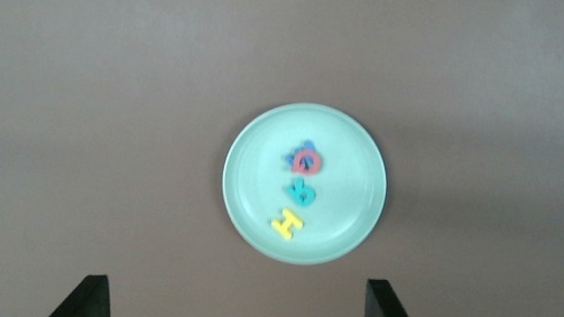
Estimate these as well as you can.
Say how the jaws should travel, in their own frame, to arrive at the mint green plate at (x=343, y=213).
10.9 cm right, 6.9 cm down and 38.5 cm forward.

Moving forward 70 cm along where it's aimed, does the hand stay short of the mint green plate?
No.

